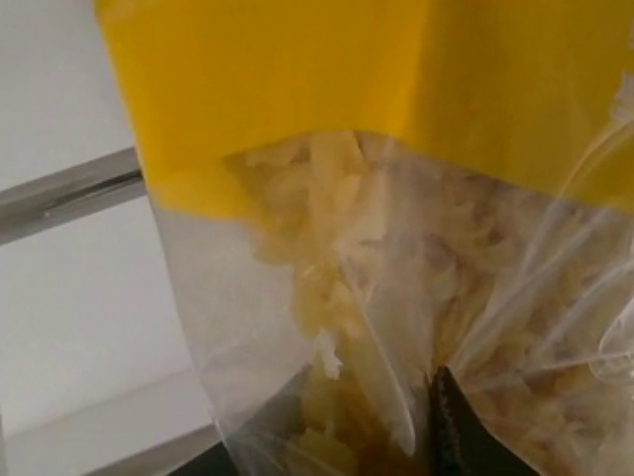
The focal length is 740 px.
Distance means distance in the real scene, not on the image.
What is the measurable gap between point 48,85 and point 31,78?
10mm

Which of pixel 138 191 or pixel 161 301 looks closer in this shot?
pixel 138 191

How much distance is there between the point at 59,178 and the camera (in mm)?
377

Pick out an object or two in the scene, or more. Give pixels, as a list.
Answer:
- bag [387,169]

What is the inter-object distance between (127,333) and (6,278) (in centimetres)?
12.2

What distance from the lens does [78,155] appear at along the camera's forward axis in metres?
0.496

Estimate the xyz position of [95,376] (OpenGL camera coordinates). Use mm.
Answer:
(-194, -124, -673)

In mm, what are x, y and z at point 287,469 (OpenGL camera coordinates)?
(-4, -29, -91)

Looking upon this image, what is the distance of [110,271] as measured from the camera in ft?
1.896

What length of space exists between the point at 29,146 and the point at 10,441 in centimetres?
34.5

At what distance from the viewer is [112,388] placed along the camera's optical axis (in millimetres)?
695

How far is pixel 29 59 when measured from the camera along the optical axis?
1.445 feet

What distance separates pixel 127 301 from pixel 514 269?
19.78 inches

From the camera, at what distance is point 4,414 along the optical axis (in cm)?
67.1

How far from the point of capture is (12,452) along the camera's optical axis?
0.695 metres

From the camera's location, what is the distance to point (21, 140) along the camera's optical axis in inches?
18.68
